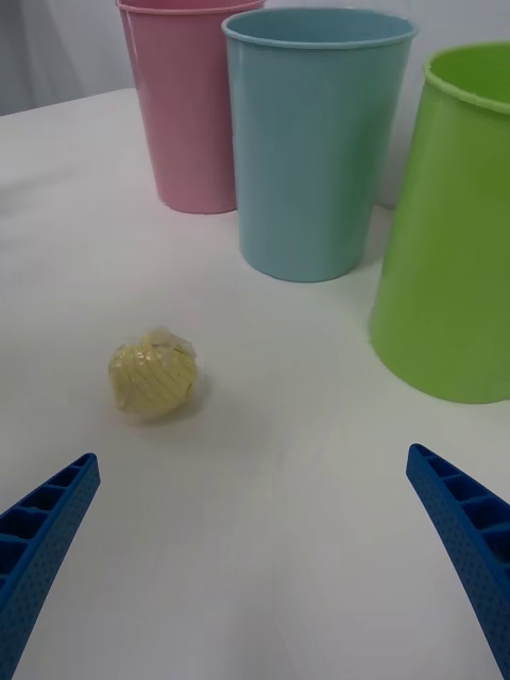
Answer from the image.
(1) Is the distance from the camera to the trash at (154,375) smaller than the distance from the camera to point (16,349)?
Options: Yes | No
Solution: Yes
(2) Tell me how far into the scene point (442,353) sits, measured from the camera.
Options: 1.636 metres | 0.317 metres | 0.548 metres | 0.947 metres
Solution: 0.317 metres
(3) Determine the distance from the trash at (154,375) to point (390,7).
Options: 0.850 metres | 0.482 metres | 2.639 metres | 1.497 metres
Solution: 0.482 metres
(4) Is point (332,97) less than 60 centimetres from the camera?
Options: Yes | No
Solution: Yes
